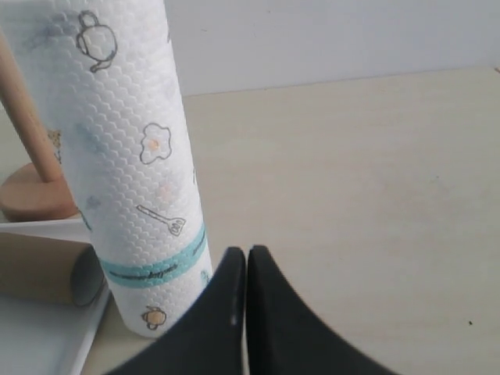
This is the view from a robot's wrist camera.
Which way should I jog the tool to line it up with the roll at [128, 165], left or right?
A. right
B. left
B
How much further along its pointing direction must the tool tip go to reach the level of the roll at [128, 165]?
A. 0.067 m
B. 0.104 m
B
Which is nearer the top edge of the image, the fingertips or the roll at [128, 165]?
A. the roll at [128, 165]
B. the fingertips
A
